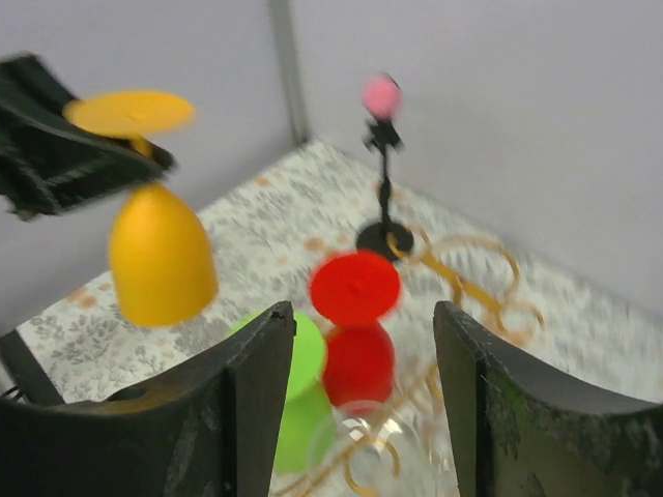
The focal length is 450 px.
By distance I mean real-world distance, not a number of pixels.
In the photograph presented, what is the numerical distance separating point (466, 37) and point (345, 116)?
1.188 ft

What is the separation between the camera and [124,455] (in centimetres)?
5.3

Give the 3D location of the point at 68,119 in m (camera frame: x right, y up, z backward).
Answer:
(-0.179, 0.088, -0.320)

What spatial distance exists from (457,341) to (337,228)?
0.772m

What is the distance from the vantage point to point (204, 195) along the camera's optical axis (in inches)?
38.93

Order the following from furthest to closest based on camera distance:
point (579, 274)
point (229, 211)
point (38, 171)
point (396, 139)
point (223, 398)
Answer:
1. point (229, 211)
2. point (579, 274)
3. point (396, 139)
4. point (38, 171)
5. point (223, 398)

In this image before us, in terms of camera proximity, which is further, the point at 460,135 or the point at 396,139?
the point at 460,135

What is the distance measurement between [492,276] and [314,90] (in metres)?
0.554

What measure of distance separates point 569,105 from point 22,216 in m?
0.626

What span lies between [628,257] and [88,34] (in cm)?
88.8

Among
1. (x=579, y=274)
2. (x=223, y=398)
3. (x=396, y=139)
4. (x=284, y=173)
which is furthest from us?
(x=284, y=173)

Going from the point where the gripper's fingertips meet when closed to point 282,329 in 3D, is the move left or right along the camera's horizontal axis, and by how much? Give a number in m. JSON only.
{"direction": "left", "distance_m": 0.025}

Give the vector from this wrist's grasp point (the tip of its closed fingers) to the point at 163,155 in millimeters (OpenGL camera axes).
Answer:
(-133, 87, -187)

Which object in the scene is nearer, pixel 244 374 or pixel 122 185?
pixel 244 374

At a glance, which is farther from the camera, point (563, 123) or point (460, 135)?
point (460, 135)

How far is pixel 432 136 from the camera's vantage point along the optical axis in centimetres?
81.3

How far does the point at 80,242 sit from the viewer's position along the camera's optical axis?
830 mm

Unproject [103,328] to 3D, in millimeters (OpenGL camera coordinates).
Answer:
(-381, -135, -777)

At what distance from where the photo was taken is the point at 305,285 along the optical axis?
2.603 ft

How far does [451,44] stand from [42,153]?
1.875 feet

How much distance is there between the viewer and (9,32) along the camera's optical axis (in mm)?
628

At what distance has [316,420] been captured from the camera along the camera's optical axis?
392mm

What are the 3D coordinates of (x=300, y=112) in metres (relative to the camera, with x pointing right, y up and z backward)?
(-0.069, 0.318, -1.056)

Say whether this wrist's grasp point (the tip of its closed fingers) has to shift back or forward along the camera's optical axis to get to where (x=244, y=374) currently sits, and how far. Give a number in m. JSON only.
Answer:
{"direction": "back", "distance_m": 0.056}

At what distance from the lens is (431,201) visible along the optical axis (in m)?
0.902

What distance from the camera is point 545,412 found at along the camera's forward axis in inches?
2.17

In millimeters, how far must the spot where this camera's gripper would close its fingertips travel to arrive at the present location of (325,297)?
205
